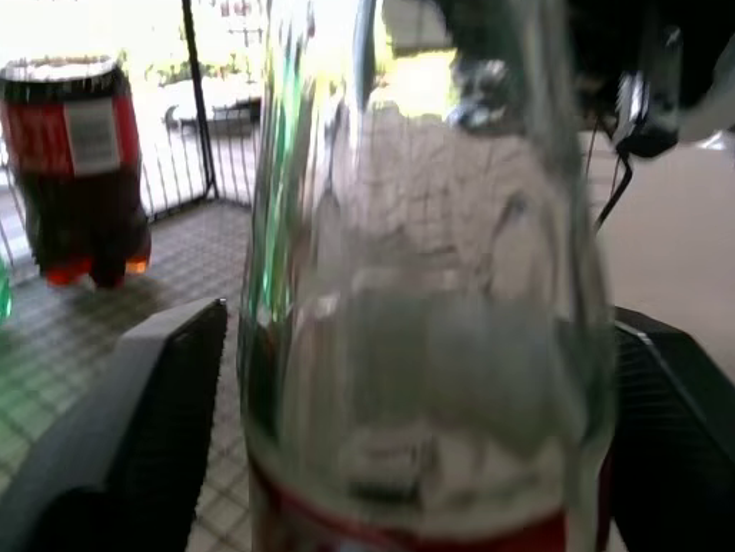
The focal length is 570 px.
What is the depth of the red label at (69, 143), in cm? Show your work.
Physical size: about 3.4 cm
Edge pixels: (68, 103), (71, 175)
Size in the image = sqrt((71 - 68)^2 + (175 - 103)^2) = 72 px
Depth = focal length * physical size / size in the image = 570 * 3.4 / 72 = 26.9 cm
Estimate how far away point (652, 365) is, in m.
0.071
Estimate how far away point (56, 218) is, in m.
0.283
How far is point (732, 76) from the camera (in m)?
0.133
